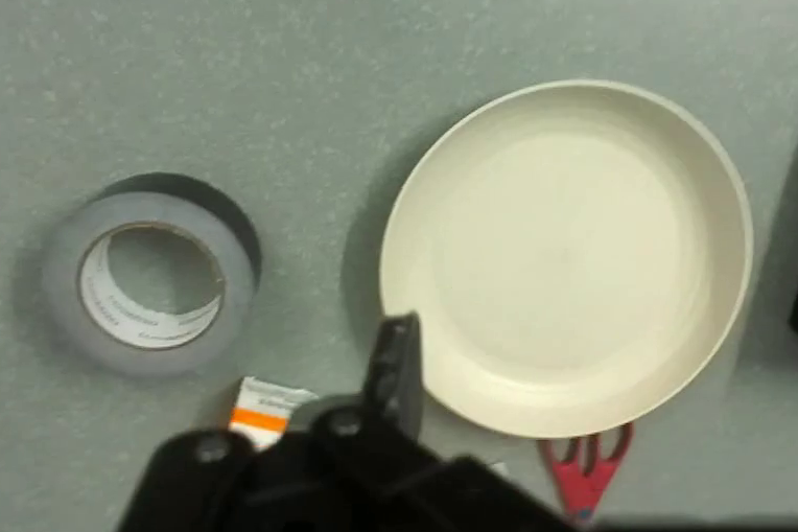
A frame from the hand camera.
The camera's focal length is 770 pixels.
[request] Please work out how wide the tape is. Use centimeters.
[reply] 11.4
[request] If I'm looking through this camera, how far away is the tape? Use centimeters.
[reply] 46.3
